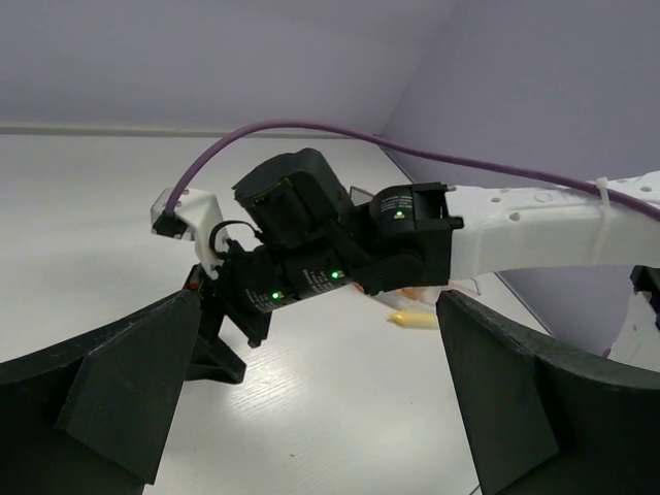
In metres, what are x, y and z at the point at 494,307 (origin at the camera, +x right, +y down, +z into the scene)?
(0.305, 0.102, 0.760)

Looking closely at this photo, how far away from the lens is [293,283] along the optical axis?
337 millimetres

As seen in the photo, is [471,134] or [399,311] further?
[471,134]

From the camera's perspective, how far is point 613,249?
0.289 meters

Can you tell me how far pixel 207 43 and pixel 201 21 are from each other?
0.122ft

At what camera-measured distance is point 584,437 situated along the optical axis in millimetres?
64

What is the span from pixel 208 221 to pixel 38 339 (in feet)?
0.751

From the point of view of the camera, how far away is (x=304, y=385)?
1.598 feet

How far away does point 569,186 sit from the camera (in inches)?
12.19

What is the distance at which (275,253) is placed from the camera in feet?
1.101

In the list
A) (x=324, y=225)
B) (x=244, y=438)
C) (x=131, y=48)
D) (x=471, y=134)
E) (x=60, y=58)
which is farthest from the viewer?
(x=471, y=134)

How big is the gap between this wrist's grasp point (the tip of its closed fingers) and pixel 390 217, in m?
0.167

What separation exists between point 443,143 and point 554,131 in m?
0.247

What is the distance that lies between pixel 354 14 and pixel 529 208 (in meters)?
0.639

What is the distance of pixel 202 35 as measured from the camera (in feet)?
2.095

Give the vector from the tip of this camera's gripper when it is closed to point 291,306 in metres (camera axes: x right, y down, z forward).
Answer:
(-0.052, 0.057, 0.409)

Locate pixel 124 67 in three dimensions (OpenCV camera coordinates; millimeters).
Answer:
(-320, -285, 612)

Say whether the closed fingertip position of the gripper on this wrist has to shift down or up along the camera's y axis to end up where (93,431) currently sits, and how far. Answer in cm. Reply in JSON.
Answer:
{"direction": "down", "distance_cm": 2.2}

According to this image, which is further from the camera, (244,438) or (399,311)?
(399,311)

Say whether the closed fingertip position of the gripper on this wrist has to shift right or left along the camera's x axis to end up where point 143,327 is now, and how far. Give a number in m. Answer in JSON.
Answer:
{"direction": "left", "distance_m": 0.045}

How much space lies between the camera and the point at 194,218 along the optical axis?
322 mm

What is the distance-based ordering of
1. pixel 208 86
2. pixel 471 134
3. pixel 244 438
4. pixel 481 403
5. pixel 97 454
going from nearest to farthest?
pixel 97 454
pixel 481 403
pixel 244 438
pixel 208 86
pixel 471 134

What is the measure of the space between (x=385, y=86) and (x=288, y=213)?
30.51 inches

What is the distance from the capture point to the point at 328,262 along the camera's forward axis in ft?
1.057

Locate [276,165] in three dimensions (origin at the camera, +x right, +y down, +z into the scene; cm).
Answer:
(-4.2, -6.5, 30.0)

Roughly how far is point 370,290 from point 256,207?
0.110 meters

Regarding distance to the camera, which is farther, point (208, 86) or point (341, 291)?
point (208, 86)
